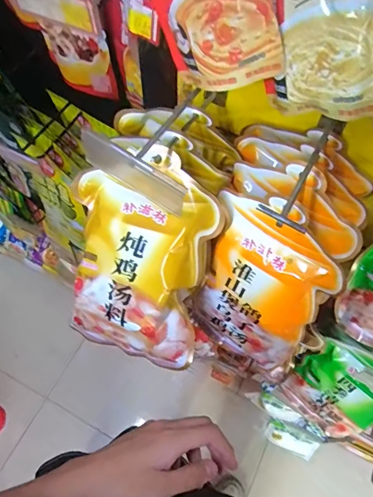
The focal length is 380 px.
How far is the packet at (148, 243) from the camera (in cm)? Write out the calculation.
Edges: (158, 143), (158, 366)
Actual size ≈ 21.9 cm
Size in pixels = 366 − 143 = 223 px
Depth = focal length × actual size / size in pixels = 380 × 21.9 / 223 = 37.3 cm
